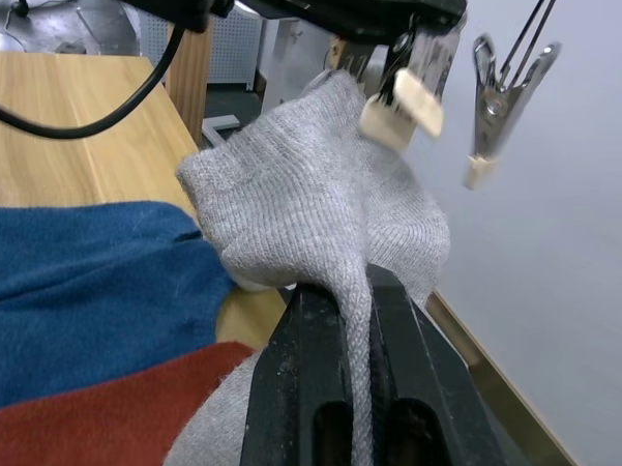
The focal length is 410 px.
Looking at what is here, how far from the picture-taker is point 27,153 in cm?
35.9

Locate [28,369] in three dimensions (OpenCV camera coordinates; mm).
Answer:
(-159, 77, 225)

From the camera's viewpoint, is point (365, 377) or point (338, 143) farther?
point (338, 143)

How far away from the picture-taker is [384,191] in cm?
12.9

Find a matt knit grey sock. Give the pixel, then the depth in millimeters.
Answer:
(319, 219), 84 millimeters

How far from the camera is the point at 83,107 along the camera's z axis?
0.43 meters

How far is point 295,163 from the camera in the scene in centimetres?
9.8

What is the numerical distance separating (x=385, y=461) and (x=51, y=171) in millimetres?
387

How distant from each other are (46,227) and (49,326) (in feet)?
0.28

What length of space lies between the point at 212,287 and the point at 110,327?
0.07m

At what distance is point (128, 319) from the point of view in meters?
0.27

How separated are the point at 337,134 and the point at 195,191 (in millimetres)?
44

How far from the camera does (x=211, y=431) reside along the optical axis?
85 mm

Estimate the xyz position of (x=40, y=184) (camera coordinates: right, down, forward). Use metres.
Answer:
(-0.227, -0.040, 0.338)

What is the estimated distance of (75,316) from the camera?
0.26 m

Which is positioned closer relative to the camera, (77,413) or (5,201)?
(77,413)

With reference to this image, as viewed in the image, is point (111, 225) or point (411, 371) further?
point (111, 225)

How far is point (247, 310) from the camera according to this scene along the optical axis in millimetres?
303
